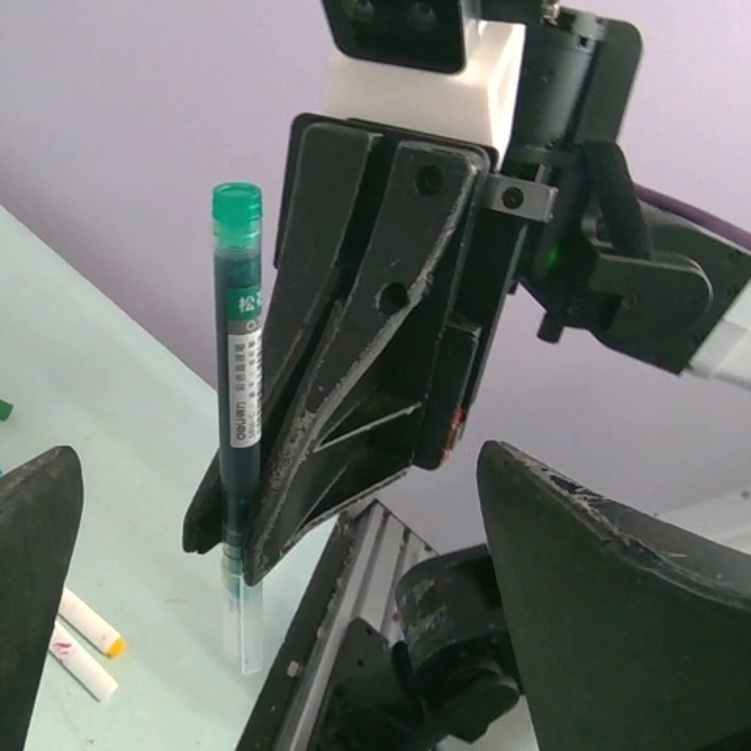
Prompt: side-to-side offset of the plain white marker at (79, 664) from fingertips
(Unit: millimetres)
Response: left by 109 millimetres

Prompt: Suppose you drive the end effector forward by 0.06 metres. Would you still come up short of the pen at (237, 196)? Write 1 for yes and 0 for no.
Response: 0

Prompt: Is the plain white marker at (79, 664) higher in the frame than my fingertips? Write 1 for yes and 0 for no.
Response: 0

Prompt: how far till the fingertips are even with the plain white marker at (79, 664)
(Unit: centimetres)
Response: 2.7 centimetres

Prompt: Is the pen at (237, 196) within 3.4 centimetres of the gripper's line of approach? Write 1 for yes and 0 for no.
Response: 0

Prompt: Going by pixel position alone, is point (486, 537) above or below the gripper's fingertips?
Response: below

